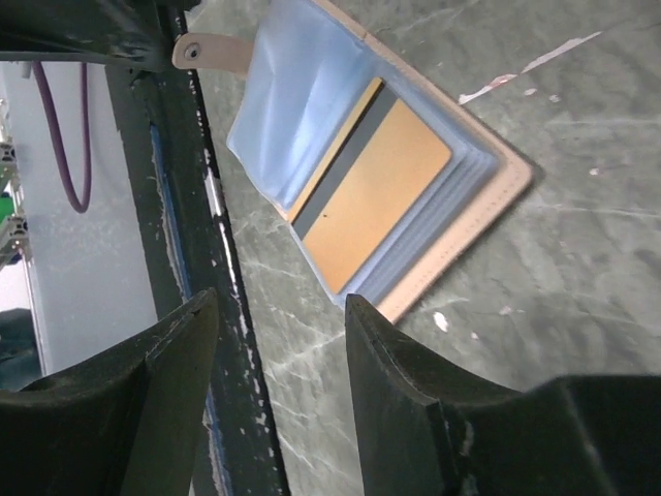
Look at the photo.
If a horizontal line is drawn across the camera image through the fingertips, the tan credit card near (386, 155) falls above it.
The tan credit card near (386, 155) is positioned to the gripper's right.
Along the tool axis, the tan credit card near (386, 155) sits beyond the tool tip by 2.7 inches.
